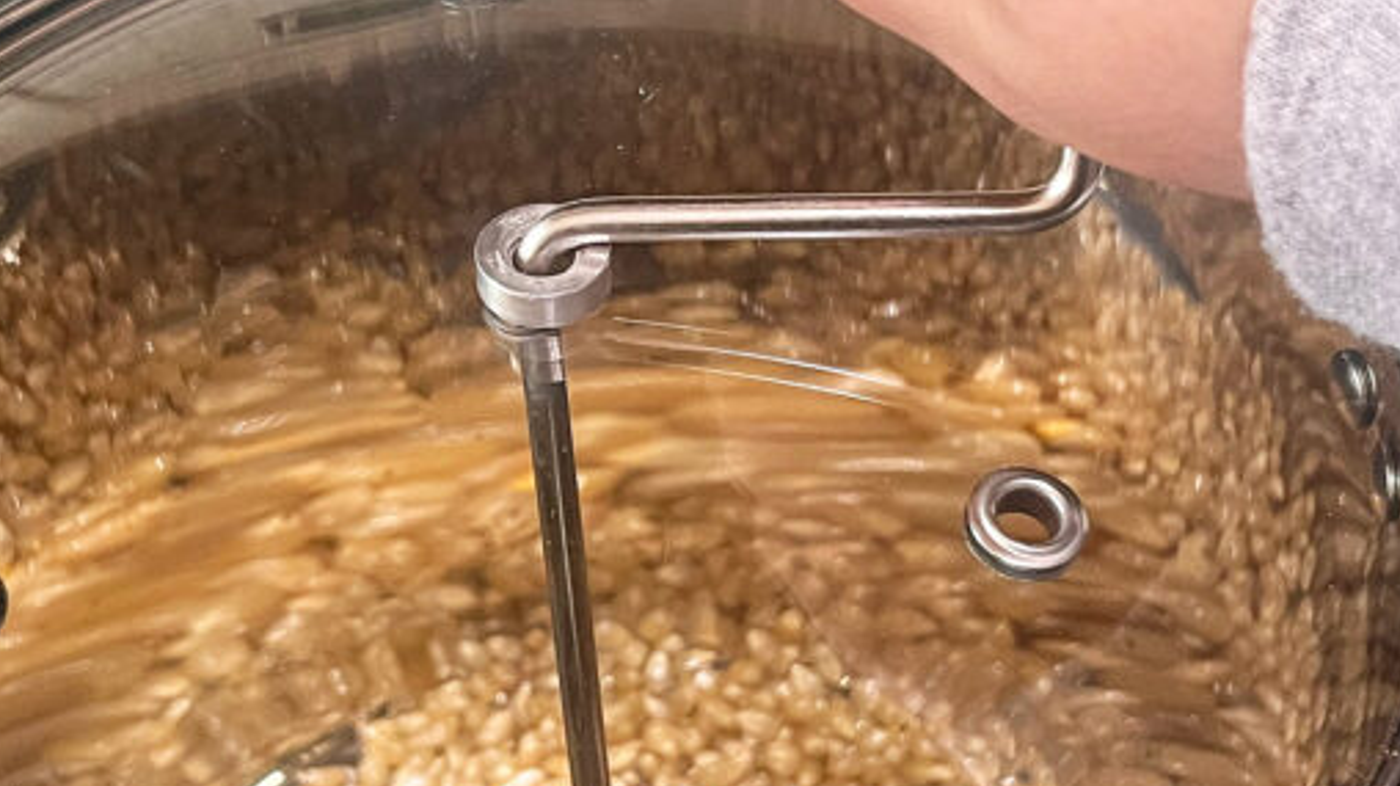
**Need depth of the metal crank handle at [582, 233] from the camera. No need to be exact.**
50cm.

